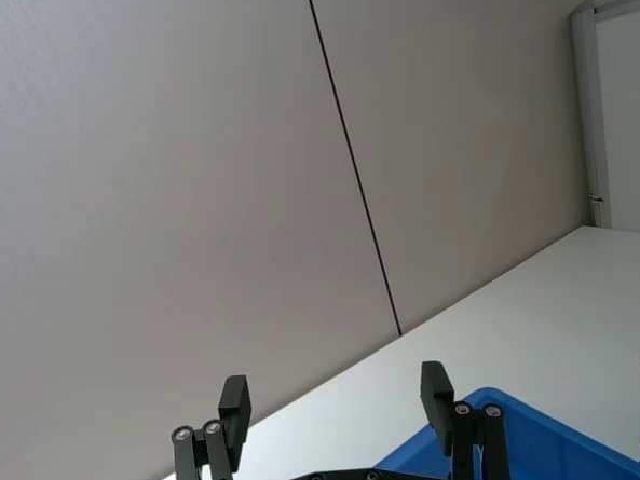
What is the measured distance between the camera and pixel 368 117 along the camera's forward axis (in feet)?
1.769

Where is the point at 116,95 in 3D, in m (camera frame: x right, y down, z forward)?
(-0.198, -0.141, 0.411)

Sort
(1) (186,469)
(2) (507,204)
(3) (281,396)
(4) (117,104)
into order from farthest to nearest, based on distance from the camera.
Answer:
(2) (507,204) > (3) (281,396) > (4) (117,104) > (1) (186,469)

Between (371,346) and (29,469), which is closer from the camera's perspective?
(29,469)

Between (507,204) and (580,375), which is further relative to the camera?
(507,204)

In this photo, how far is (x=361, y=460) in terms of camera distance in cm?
41.6

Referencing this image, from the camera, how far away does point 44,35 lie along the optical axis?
14.91 inches

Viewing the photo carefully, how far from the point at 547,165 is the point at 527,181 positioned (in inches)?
2.12

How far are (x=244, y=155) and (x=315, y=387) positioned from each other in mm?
313

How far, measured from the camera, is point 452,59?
1.910 feet

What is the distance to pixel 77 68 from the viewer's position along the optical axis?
1.290 ft

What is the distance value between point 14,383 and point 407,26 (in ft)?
1.957

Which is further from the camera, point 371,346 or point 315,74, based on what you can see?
point 371,346

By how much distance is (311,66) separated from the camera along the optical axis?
496 millimetres

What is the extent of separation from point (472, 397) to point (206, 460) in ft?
0.888

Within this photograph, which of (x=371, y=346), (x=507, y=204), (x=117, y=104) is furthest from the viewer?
(x=507, y=204)

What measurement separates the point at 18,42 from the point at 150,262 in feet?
0.752

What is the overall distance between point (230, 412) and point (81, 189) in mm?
340

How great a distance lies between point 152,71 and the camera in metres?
0.422

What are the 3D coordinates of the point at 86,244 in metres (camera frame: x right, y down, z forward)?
(-0.231, 0.004, 0.419)

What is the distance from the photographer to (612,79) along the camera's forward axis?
2.075ft

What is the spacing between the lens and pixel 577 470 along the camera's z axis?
29.9 centimetres

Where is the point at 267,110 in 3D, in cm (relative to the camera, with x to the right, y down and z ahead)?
(-6.0, -14.6, 48.0)
